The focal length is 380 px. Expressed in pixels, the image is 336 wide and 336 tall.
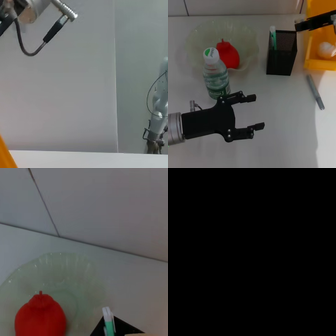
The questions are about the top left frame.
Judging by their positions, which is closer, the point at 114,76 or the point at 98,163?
the point at 98,163

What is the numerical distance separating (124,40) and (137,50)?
107 mm

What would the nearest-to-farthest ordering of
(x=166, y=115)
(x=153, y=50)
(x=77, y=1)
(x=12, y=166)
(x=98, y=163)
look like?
(x=12, y=166), (x=98, y=163), (x=77, y=1), (x=166, y=115), (x=153, y=50)

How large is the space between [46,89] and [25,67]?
0.220 feet

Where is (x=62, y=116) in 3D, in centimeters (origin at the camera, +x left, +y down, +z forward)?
(4.7, 7.0, 81.7)

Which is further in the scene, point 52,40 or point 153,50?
point 153,50

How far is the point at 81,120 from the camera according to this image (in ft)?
2.672

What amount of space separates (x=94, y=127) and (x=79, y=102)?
6.1 centimetres

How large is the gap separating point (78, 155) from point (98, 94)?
5.27 inches

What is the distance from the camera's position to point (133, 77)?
2585 millimetres

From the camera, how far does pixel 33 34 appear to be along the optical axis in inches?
31.64

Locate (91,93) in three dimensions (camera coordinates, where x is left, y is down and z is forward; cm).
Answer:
(-1.6, 2.0, 80.7)

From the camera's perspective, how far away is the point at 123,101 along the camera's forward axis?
2604 mm

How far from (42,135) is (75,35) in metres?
0.227

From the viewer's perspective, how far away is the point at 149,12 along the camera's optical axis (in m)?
2.539

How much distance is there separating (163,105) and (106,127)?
3.557 feet

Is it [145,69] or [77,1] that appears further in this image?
[145,69]

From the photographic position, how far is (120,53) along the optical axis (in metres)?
2.575

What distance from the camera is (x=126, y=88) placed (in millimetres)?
2594

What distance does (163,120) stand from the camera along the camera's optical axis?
185.2 cm

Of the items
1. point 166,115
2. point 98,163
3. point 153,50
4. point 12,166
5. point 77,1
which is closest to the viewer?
point 12,166

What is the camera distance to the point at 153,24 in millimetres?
2546

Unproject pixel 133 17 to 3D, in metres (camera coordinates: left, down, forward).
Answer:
(-0.328, -0.443, 2.547)
